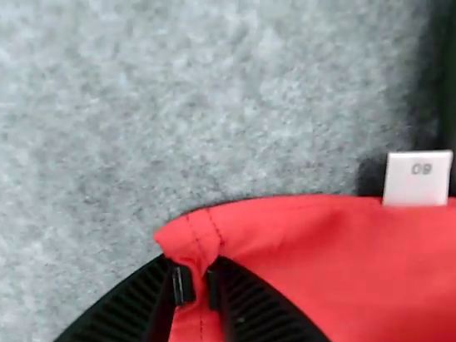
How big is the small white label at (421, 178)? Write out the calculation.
Actual size ~ 1.6 cm
Endpoints: (385, 178), (448, 178)
Size in the image = 448 - 385 = 63 px
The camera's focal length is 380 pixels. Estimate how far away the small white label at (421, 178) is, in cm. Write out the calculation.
Depth = focal length * actual size / size in the image = 380 * 1.6 / 63 = 9.7 cm
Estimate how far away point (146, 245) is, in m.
0.113
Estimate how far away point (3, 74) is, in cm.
8.8
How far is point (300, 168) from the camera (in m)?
0.101
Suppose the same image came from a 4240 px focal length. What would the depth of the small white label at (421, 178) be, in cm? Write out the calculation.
Depth = focal length * actual size / size in the image = 4240 * 1.6 / 63 = 107.7 cm
